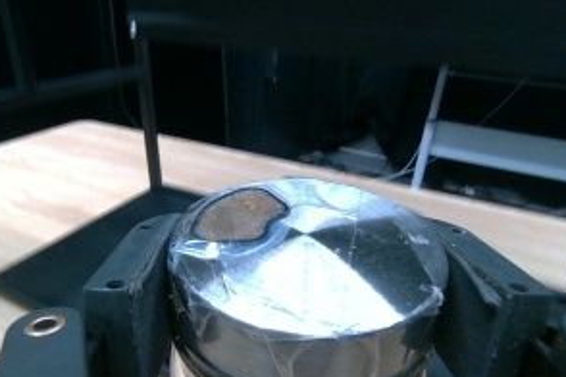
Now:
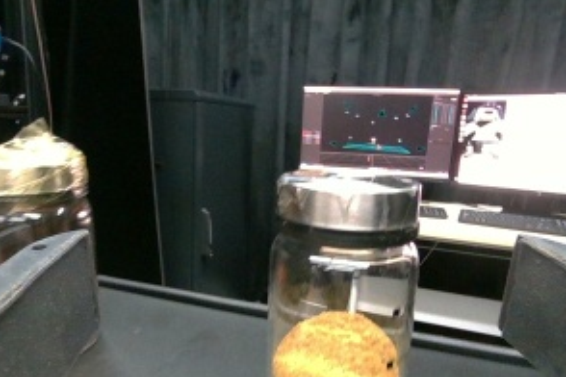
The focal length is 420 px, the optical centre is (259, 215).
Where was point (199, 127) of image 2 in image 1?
out of view
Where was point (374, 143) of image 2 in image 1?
out of view
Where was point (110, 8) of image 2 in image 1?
out of view
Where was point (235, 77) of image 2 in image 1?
out of view
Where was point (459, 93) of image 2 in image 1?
out of view
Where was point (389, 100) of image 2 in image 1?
out of view
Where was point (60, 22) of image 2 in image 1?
out of view
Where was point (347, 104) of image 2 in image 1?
out of view
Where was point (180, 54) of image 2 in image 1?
out of view
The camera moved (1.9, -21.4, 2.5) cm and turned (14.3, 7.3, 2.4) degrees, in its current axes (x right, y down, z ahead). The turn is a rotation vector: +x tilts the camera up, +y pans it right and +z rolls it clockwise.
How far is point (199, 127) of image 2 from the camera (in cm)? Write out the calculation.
Same point in image 1: out of view, so can't triangulate
Depth ≈ 155.2 cm
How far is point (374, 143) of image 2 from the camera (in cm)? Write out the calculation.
Same point in image 1: out of view, so can't triangulate
Depth ≈ 185.5 cm
